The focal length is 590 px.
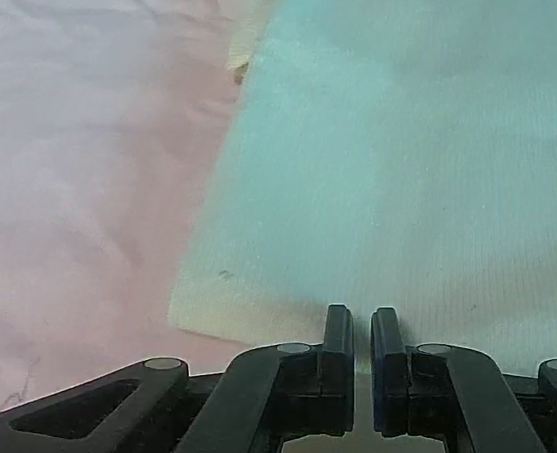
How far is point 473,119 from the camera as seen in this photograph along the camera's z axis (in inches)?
8.74

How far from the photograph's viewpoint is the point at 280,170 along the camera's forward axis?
0.669 feet

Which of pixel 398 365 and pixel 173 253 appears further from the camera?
pixel 173 253

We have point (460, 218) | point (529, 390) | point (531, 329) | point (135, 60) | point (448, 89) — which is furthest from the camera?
point (135, 60)

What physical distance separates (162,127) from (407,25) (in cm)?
11.6

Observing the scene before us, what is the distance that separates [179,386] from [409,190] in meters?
0.131

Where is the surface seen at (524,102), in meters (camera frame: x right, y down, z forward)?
(0.102, -0.051, 0.229)

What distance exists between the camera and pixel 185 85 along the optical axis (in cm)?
24.4

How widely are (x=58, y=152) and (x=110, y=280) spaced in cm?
6.4

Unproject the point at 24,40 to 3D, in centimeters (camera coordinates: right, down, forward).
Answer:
(-12.8, -8.8, 26.5)

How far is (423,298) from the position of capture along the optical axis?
0.588 feet

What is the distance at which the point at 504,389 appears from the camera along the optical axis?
0.283ft

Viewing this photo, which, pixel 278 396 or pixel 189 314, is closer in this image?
pixel 278 396

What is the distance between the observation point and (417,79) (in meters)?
0.231

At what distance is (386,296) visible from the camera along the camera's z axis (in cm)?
18.0

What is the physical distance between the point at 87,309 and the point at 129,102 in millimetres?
94

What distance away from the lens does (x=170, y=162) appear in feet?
0.726

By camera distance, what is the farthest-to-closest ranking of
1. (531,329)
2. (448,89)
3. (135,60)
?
(135,60) → (448,89) → (531,329)

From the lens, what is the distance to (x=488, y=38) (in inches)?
9.81

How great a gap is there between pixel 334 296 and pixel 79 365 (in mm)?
83

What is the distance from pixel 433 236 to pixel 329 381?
0.101 meters

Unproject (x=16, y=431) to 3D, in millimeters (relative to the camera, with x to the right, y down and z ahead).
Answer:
(-37, 28, 73)
